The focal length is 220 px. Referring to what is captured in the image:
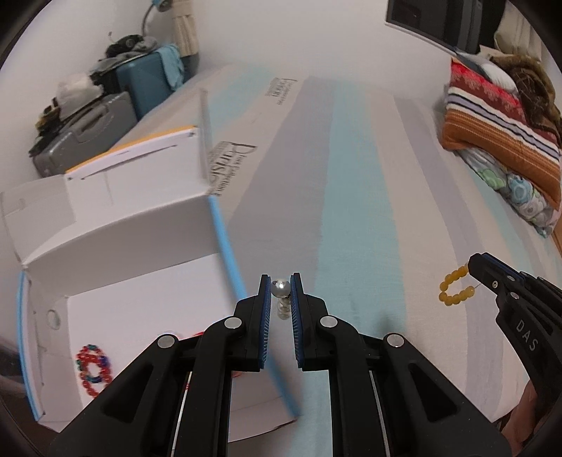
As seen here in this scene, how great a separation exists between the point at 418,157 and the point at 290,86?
1.933 ft

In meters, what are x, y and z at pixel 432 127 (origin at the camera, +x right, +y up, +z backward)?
(0.683, 0.466, -0.704)

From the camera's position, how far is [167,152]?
0.376 meters

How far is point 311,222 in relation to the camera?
0.362 meters

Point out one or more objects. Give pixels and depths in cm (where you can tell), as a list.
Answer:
- pearl bead string (280, 289)
- open white box (141, 253): 24.2 cm
- red bead bracelet (92, 365)

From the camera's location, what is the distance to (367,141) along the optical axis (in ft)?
1.856

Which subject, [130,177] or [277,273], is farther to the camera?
[130,177]

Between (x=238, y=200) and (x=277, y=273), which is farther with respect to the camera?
(x=238, y=200)

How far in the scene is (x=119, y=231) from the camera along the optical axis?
20.0 cm

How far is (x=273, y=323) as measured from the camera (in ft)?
0.848

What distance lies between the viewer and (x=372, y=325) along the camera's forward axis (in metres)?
0.258

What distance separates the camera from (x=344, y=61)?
2.538ft

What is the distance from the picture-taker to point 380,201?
1.345 ft

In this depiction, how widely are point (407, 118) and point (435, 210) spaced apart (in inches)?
21.98

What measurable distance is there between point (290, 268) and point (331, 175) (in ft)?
0.809

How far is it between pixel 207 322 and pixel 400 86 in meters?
1.230

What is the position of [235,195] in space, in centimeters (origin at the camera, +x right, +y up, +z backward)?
(-8.1, 6.5, -39.1)

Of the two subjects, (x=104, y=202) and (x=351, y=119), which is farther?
(x=351, y=119)
